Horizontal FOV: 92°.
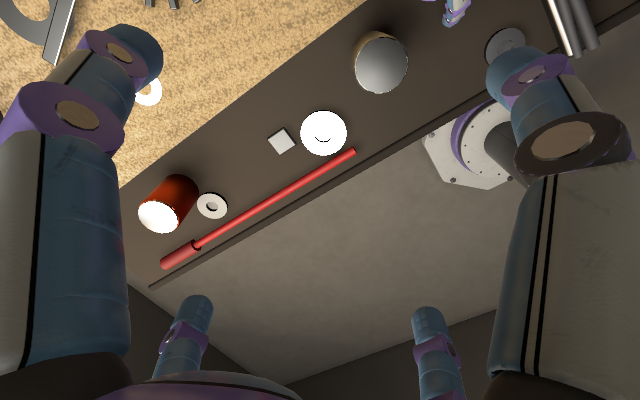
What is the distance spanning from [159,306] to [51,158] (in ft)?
7.126

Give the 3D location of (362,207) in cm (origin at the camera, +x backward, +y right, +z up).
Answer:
(-150.0, 20.6, -3.6)

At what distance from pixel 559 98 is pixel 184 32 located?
20.14 inches

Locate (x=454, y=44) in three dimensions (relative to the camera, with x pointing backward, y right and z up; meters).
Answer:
(-0.469, 0.204, 0.236)

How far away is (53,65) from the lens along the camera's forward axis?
473 mm

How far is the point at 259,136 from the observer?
21.70 inches

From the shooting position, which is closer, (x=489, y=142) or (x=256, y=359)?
(x=489, y=142)

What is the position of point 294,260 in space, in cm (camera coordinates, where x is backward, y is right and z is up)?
(-168.7, -13.9, -33.0)

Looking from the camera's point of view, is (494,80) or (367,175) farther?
(367,175)

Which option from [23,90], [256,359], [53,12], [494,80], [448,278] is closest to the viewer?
[23,90]

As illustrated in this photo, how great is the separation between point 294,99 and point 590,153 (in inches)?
19.17

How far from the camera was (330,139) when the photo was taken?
0.543 meters

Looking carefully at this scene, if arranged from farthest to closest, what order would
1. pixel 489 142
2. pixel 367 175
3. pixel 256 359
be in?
pixel 256 359 → pixel 367 175 → pixel 489 142

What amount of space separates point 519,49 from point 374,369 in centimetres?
223.5

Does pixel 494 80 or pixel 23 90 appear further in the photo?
pixel 494 80

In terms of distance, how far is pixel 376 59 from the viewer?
39.1 cm

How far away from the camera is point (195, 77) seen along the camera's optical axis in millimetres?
494

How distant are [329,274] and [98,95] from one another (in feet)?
5.629

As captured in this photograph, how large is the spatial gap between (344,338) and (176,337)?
204.9 centimetres

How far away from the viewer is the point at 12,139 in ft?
0.203

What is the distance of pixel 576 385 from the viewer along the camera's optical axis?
4.4 cm

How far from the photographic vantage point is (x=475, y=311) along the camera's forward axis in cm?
186.8

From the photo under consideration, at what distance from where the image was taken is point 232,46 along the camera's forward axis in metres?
0.470
